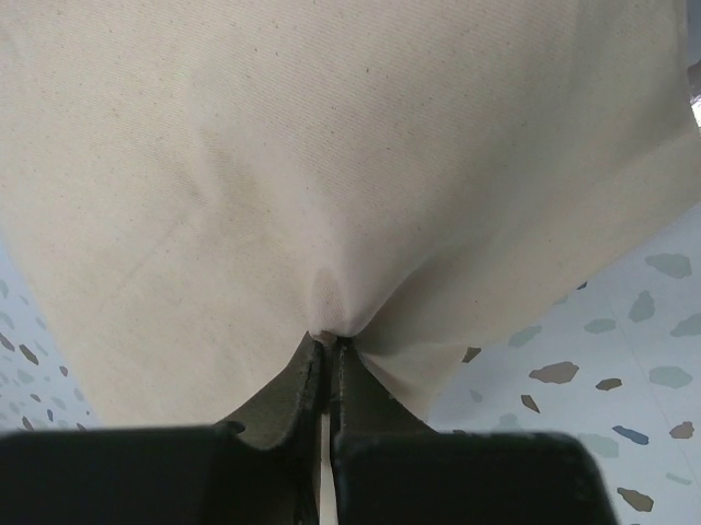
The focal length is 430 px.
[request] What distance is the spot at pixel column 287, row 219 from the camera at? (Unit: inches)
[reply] 5.3
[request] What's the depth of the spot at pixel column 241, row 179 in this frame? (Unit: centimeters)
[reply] 13.9
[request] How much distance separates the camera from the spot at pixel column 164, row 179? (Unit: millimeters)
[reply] 156
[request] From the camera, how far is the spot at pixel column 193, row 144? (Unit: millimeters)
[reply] 143
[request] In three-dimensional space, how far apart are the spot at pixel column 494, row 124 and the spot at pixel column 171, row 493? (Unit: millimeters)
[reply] 105
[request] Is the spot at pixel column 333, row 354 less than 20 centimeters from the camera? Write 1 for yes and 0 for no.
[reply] 1
